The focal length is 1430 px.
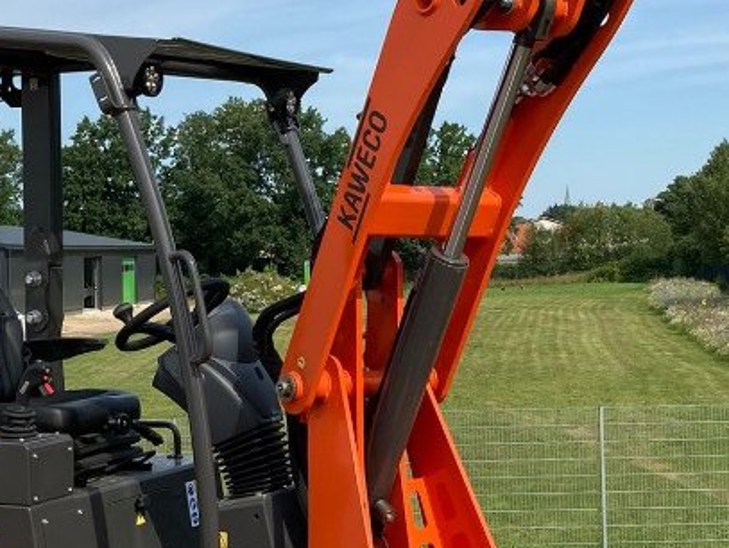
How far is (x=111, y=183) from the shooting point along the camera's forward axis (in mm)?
5463

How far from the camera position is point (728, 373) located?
30.2 meters

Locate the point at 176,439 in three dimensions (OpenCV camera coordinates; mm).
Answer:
(-819, 721, 6236)

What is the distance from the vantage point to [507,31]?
447 cm

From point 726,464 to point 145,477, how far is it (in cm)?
1036

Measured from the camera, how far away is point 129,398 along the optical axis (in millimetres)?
5735

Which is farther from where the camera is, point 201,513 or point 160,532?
point 160,532

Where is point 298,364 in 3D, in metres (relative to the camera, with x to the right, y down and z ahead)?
(-0.22, 0.30, 4.73)

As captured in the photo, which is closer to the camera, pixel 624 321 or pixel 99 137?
pixel 99 137

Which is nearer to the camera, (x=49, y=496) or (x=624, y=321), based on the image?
(x=49, y=496)

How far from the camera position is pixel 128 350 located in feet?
18.4

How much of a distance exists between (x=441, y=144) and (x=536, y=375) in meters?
25.9

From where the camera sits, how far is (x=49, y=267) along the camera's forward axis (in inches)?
246

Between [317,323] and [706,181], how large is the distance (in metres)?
76.9

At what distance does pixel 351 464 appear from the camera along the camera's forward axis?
15.5 feet

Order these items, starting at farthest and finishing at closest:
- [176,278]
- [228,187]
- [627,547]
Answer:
[627,547] > [228,187] > [176,278]

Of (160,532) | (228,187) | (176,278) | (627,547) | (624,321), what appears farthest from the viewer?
(624,321)

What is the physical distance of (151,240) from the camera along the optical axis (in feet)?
15.3

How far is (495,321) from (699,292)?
11.5 meters

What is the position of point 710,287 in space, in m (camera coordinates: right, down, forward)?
(14.66, 0.56, 61.38)

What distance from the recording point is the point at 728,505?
543 inches

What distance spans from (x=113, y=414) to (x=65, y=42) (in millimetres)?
1574

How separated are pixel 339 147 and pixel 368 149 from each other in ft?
5.02
